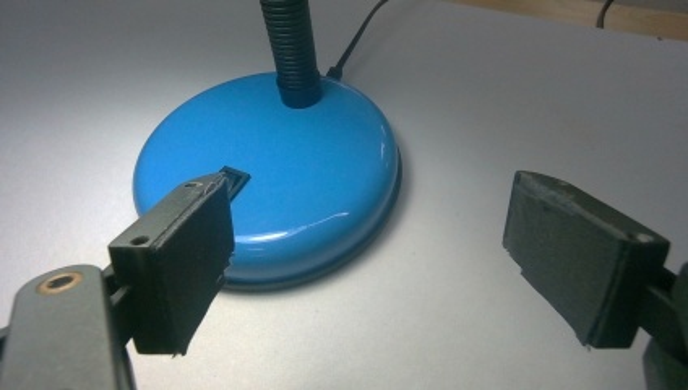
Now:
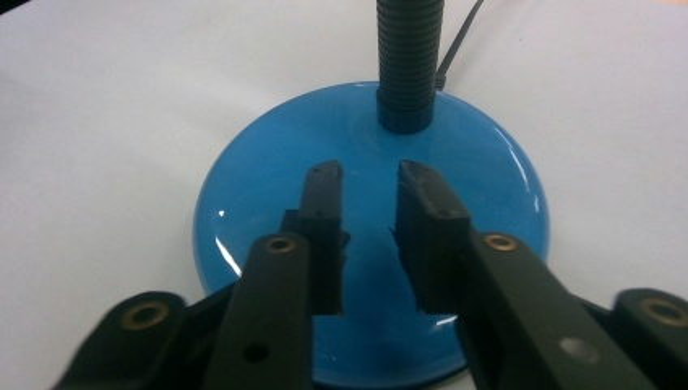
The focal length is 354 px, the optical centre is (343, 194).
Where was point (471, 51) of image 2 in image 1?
[369, 47]
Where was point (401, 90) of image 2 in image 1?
[290, 73]
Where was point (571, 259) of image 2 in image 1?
[424, 194]
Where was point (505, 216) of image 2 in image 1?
[366, 161]
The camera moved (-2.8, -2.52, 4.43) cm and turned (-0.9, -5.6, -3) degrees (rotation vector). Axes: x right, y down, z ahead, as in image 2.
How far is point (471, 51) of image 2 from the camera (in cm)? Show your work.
Same point in image 1: (369, 47)
Lens distortion: small
With the camera's turn undone = (369, 47) rotated by (0.9, 5.6, 3) degrees = (412, 41)
Parallax in x = 412 - 471 = -59 px
Pixels from centre = 412 - 343 = 69 px
Depth = (focal length · move right - pixels from centre · move ahead) / parallax = (354 · (-2.8) - 69 · 4.43) / (-59) = (-991.2 - 305.67) / (-59) = -1296.87 / (-59) = 22.0 cm
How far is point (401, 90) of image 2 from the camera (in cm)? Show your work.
Same point in image 1: (290, 73)
Lens distortion: small
With the camera's turn undone = (290, 73) rotated by (0.9, 5.6, 3) degrees = (331, 66)
Parallax in x = 331 - 401 = -70 px
Pixels from centre = 331 - 343 = -12 px
Depth = (focal length · move right - pixels from centre · move ahead) / parallax = (354 · (-2.8) - (-12) · 4.43) / (-70) = (-991.2 - (-53.16)) / (-70) = -938.04 / (-70) = 13.4 cm
